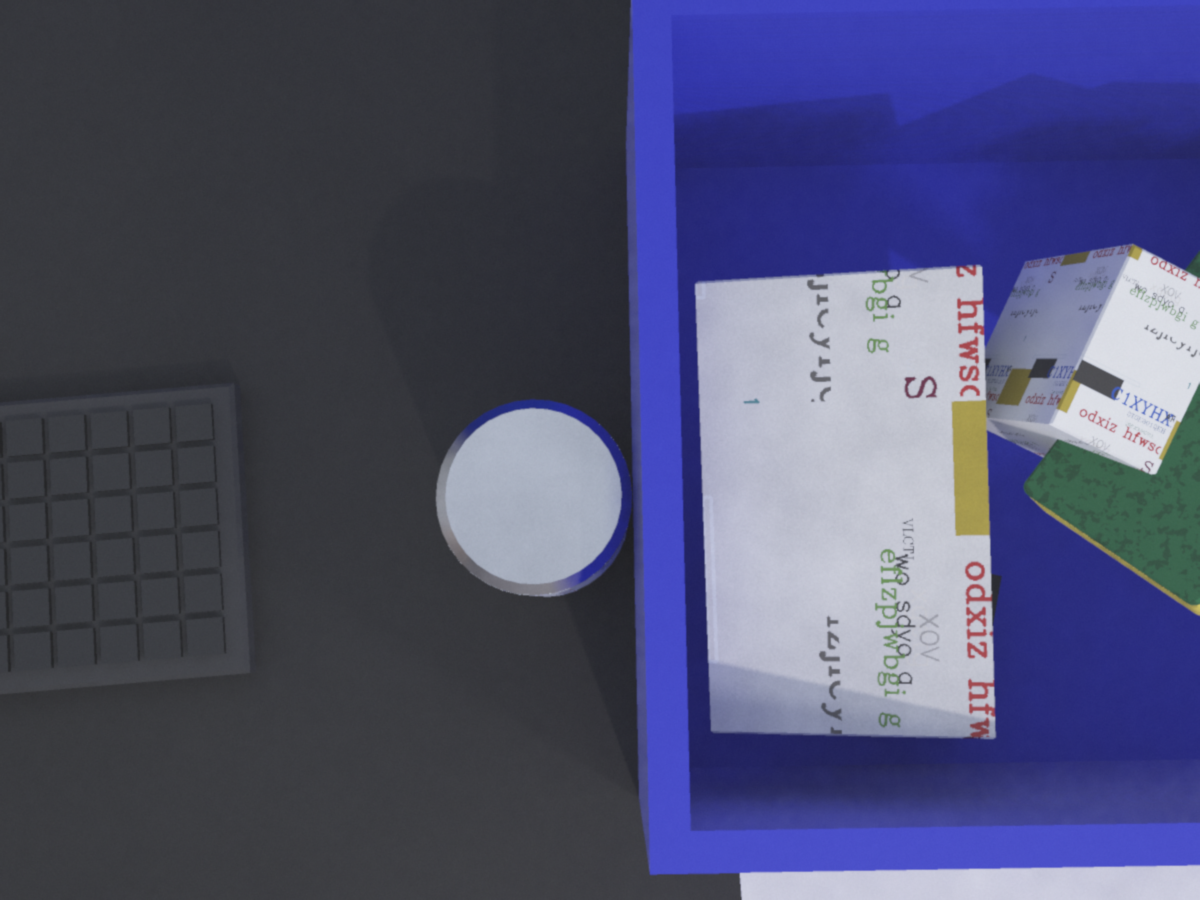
Question: The spot at (x=533, y=563) or the spot at (x=510, y=631), which one's closer?
A: the spot at (x=533, y=563)
B: the spot at (x=510, y=631)
Answer: A: the spot at (x=533, y=563)

Question: What's the straight distance from the can at (x=535, y=498) over to the spot at (x=782, y=471)?
A: 14 centimeters
B: 6 centimeters
C: 9 centimeters
Answer: C: 9 centimeters

Question: What's the range from the camera to the spot at (x=1157, y=226)?
A: 44 centimeters
B: 30 centimeters
C: 63 centimeters
Answer: C: 63 centimeters

Question: Is the spot at (x=207, y=435) nearer the camera than the box at (x=847, y=504), or is it the reverse?
A: the box at (x=847, y=504)
B: the spot at (x=207, y=435)
Answer: A: the box at (x=847, y=504)

Question: Work out how far the spot at (x=139, y=407) is from the camera's viewpoint.
A: 61 centimeters
B: 36 centimeters
Answer: A: 61 centimeters

Question: How far from the camera would you say the can at (x=535, y=498) is?
A: 51 centimeters
B: 104 centimeters
Answer: A: 51 centimeters

